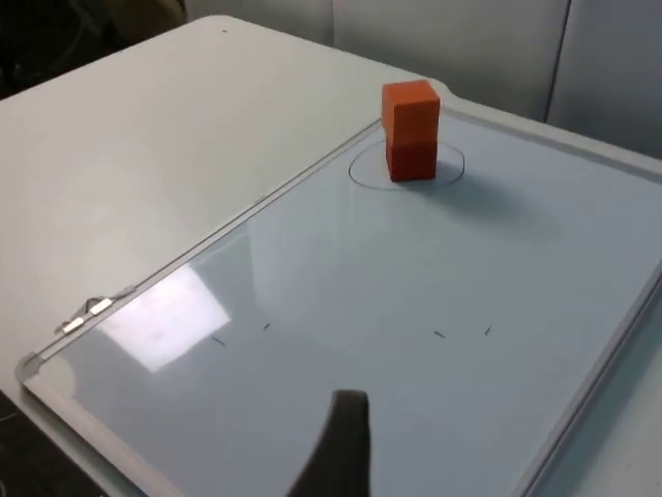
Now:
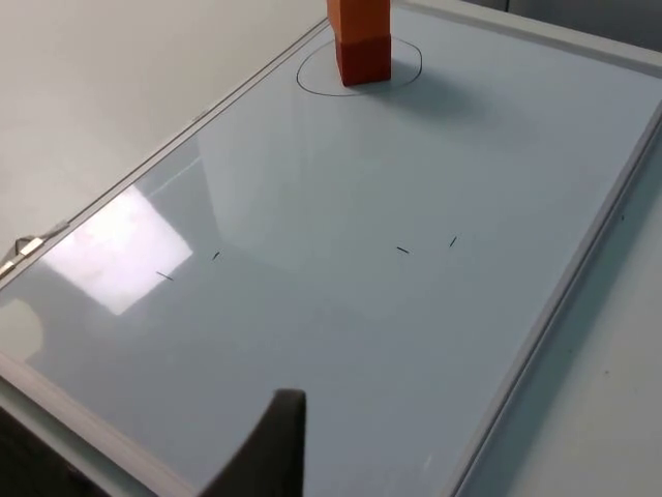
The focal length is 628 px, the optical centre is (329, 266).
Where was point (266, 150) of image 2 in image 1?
[317, 234]
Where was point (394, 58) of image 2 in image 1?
[439, 160]
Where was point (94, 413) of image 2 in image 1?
[147, 463]
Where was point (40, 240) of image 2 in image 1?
[110, 301]
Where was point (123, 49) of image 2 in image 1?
[195, 136]
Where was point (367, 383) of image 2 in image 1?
[400, 457]
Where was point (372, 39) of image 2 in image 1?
[420, 143]
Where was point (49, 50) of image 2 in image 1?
[128, 132]
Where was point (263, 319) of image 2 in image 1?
[306, 388]
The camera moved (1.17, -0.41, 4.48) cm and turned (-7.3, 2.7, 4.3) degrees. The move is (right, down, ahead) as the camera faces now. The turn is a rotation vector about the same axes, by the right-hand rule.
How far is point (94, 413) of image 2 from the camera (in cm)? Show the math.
Match in image 1: (147, 463)
Lens distortion: small
Without the rotation = (147, 463) rotated by (7.3, -2.7, -4.3) degrees = (133, 394)
Parallax in x = 133 - 94 = 39 px
Pixels from centre = 133 - 329 = -196 px
Depth = (focal length * move right - pixels from centre * move ahead) / parallax = (628 * 1.17 - (-196) * 4.48) / 39 = (734.76 - (-878.08)) / 39 = 1612.84 / 39 = 41.4 cm
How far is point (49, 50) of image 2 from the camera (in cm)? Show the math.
Match in image 1: (128, 132)
Lens distortion: small
Without the rotation = (128, 132) rotated by (7.3, -2.7, -4.3) degrees = (74, 60)
Parallax in x = 74 - 49 = 25 px
Pixels from centre = 74 - 329 = -255 px
Depth = (focal length * move right - pixels from centre * move ahead) / parallax = (628 * 1.17 - (-255) * 4.48) / 25 = (734.76 - (-1142.4)) / 25 = 1877.16 / 25 = 75.1 cm
